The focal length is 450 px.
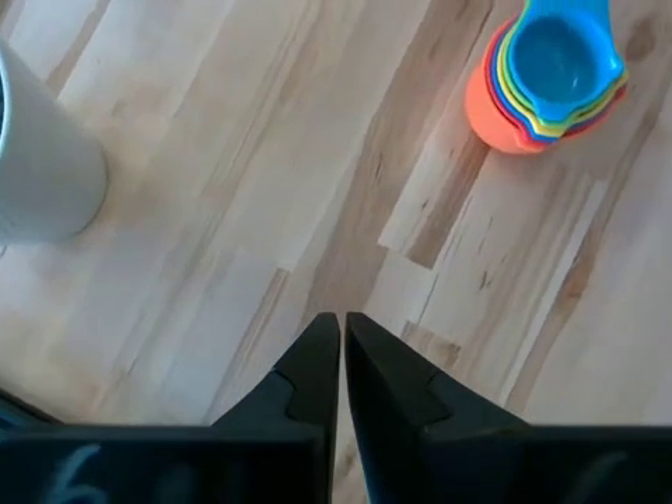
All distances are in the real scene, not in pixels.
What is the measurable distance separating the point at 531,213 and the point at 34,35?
40.2cm

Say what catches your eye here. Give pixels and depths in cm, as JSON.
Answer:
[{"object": "light blue cup innermost", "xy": [552, 63], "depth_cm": 27.7}]

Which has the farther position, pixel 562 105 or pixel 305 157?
pixel 305 157

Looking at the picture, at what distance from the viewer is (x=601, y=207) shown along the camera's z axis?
0.343 metres

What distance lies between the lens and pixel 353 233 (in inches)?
13.18

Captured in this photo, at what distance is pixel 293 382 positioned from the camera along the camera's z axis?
0.069m

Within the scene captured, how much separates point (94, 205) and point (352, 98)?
205mm

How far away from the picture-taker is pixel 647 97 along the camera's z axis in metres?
0.351

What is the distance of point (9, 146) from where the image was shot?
0.194 m

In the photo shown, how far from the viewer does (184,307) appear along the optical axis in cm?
32.6

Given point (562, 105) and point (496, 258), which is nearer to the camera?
point (562, 105)

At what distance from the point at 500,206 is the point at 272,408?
1.024 feet

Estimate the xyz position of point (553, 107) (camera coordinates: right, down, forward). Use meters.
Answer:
(0.121, -0.081, 0.261)

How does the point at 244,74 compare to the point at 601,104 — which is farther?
the point at 244,74

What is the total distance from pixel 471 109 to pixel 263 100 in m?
0.150

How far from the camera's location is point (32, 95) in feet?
0.709

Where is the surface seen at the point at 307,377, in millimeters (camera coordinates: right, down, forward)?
(-5, 20, 71)

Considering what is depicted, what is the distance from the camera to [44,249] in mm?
324
